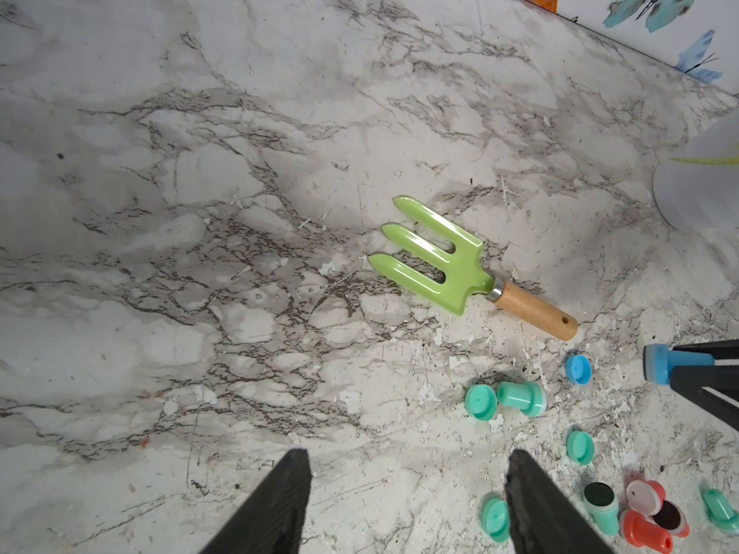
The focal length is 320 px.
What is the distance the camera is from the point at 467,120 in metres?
0.31

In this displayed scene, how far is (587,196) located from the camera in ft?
1.11

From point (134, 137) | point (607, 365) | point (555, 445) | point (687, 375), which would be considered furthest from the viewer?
point (607, 365)

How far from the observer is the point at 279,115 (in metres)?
0.25

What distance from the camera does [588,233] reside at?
1.081 ft

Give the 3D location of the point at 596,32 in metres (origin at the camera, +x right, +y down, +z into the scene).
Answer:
(0.331, -0.334, 0.436)

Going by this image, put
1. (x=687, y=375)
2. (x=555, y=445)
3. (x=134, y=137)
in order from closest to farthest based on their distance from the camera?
(x=687, y=375), (x=134, y=137), (x=555, y=445)

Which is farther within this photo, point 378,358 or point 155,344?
point 378,358

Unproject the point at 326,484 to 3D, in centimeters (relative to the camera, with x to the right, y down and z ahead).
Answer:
(-2.7, 12.9, 21.4)

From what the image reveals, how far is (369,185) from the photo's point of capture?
0.859ft

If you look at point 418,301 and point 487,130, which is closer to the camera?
point 418,301

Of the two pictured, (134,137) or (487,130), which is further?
(487,130)

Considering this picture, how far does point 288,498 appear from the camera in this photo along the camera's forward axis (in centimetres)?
8.2

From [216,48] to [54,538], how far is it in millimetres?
290

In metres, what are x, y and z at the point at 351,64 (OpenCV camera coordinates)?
(-0.014, -0.170, 0.278)

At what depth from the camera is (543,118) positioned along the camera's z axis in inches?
13.40

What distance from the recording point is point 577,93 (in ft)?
1.21

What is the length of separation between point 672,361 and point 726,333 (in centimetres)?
36.2

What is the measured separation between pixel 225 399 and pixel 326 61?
0.827 feet

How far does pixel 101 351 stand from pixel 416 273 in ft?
0.66

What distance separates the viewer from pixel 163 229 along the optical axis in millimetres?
215

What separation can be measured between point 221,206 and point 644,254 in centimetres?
45.0

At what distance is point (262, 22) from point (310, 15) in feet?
0.13
